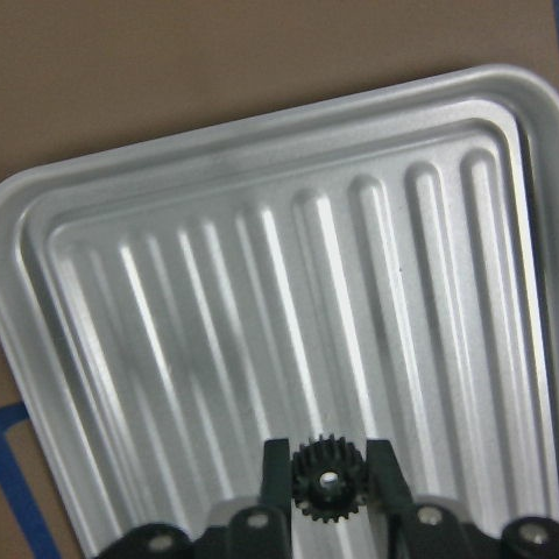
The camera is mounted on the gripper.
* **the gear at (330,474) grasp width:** 0.7 inches
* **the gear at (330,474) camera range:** 5.6 inches
